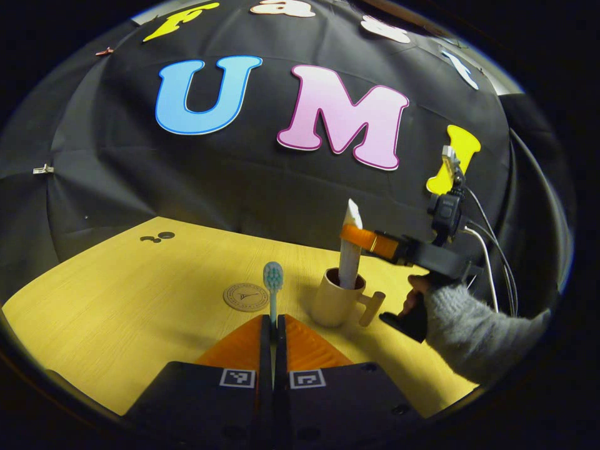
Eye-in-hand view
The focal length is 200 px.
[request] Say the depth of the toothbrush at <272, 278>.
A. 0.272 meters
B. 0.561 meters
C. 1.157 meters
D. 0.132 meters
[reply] D
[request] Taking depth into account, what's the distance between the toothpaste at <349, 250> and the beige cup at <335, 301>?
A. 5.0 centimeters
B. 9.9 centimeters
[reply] B
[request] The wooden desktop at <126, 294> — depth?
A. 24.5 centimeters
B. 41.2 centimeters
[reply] A
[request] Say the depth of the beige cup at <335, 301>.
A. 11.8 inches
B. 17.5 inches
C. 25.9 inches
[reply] A
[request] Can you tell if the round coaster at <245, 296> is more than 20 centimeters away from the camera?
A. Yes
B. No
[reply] A
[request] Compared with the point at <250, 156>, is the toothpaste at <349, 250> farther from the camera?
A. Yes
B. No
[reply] B
